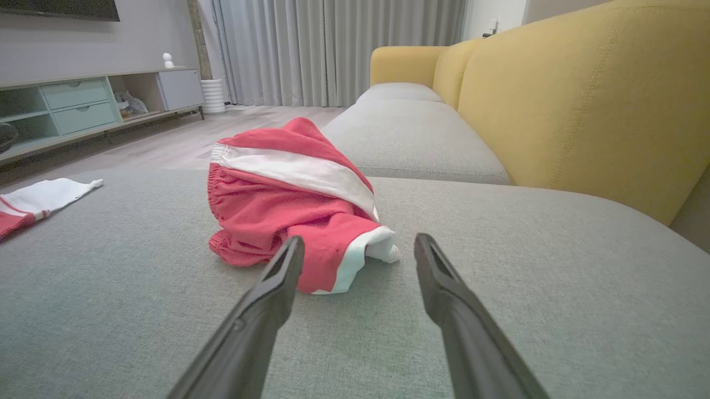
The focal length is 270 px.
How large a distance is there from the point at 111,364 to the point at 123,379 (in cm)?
1.7

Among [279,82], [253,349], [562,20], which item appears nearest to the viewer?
[253,349]

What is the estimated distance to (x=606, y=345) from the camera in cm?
19.4

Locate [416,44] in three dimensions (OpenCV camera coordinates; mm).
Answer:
(706, -2066, 3138)

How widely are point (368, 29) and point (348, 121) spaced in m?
2.875

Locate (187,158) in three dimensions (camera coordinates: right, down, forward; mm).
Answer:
(-1073, -404, 1734)

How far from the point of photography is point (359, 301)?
8.78 inches

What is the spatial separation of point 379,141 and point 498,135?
1.288 feet

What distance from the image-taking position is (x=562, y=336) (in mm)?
200

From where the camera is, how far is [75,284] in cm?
23.8

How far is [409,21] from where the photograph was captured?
9.962ft

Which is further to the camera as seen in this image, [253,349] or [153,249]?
[153,249]

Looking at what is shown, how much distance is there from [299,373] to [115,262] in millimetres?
224

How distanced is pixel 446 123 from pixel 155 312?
100.0 cm

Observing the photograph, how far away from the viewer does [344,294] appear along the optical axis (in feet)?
0.748

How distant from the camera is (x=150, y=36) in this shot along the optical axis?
2466 mm

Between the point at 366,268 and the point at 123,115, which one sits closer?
the point at 366,268

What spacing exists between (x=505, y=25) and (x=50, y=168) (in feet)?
9.786

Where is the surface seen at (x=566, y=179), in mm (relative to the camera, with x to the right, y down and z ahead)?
(439, -87, 558)

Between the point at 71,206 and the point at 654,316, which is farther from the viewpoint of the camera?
the point at 71,206

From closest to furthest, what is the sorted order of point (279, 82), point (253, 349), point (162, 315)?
point (253, 349) < point (162, 315) < point (279, 82)

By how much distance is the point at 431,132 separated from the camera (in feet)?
2.725

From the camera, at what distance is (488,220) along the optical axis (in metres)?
0.334
